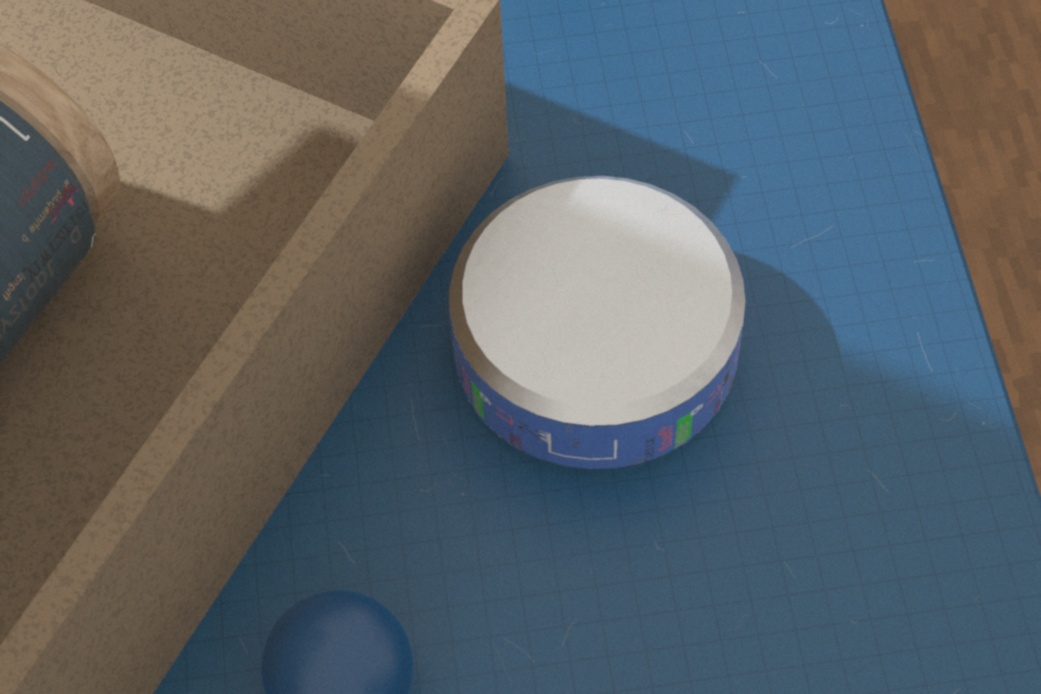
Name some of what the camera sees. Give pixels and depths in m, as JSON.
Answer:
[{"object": "ball", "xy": [337, 648], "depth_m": 0.468}]

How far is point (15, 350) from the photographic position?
559 millimetres

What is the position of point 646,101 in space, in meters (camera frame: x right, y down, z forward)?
(0.041, -0.080, 0.605)

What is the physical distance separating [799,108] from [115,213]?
0.731 ft

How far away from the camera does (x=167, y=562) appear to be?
0.477 m

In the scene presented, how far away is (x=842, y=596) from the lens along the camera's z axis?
513 mm

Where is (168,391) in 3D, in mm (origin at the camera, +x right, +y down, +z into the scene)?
(-105, 13, 550)

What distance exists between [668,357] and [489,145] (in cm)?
10.3

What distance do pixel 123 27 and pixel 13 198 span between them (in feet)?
0.444

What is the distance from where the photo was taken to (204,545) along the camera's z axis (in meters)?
0.495

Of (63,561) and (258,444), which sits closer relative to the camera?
(63,561)

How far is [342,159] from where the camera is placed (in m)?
0.593

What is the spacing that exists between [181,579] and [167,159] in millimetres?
162

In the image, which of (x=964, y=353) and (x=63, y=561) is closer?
(x=63, y=561)

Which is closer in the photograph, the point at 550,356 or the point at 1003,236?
the point at 550,356

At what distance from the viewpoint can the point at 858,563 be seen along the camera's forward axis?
20.41 inches

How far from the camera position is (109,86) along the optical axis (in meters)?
0.611

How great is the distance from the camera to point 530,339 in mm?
518
